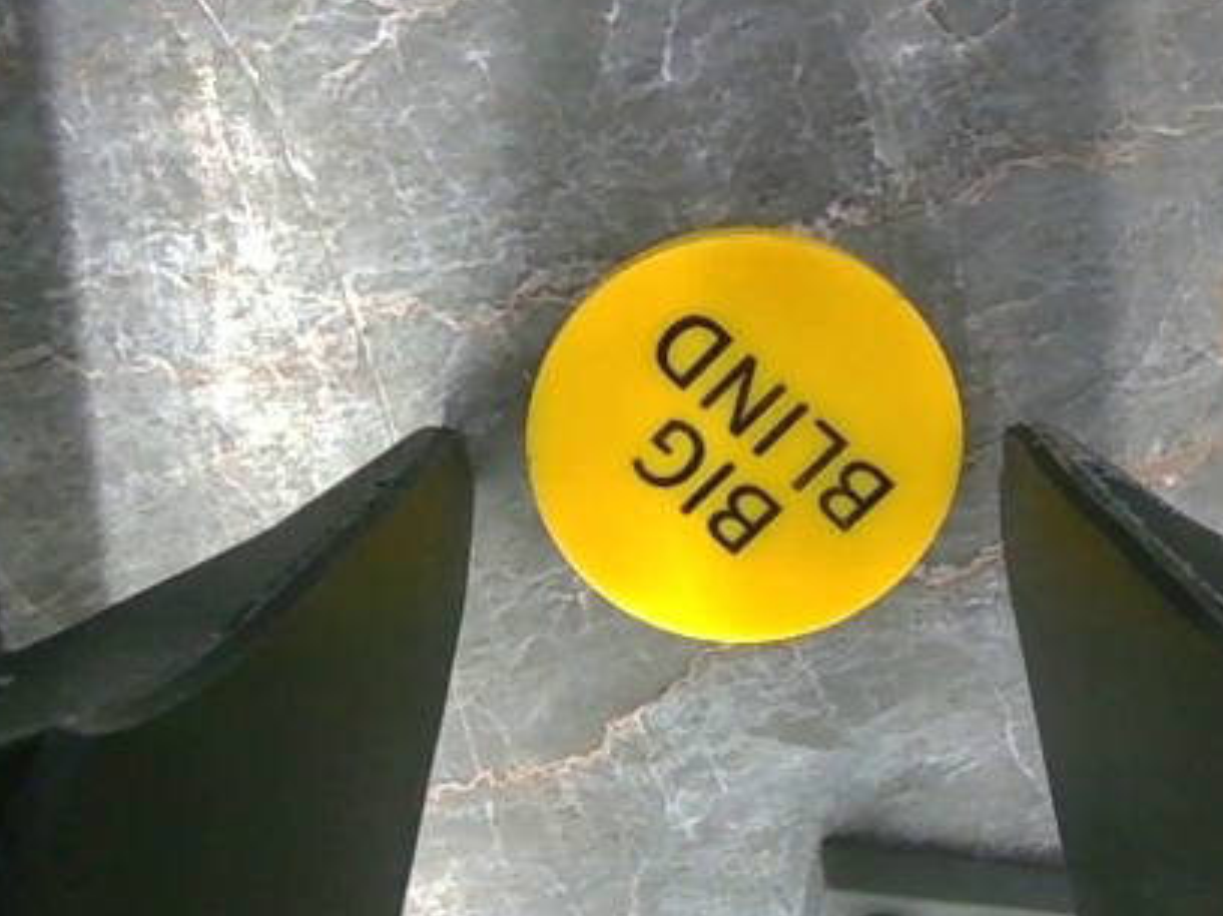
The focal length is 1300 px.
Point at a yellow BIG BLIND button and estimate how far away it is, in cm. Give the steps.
Position in the image: (749, 424)
Edges: (596, 585), (893, 288)
Apparent span = √((893 − 596)² + (585 − 288)²) = 420 px
True span ≈ 4.9 cm
Depth = focal length × true span / apparent span = 1300 × 4.9 / 420 = 15.2 cm
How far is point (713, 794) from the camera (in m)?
0.168
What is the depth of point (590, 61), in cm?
14.1
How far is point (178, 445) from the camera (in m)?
0.152
